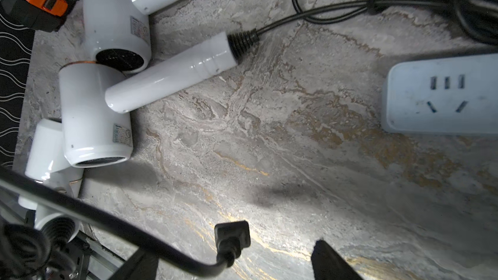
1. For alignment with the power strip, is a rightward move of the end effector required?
yes
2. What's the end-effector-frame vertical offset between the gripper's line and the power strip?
5.6 centimetres up
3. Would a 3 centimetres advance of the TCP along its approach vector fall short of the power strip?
yes
